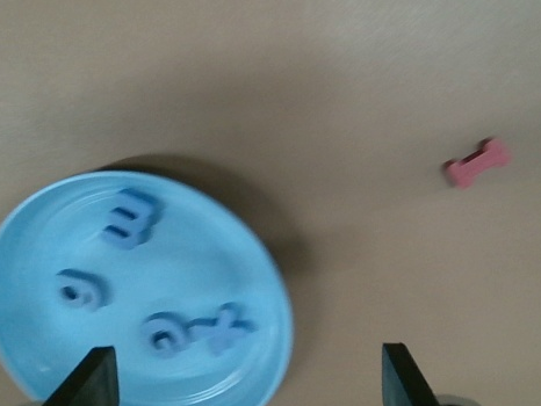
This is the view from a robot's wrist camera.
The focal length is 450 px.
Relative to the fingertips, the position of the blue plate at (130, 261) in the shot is higher.
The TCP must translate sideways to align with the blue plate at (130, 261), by 86 mm to the left.
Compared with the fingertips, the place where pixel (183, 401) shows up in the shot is lower.
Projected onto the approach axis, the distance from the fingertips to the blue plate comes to 131 mm.
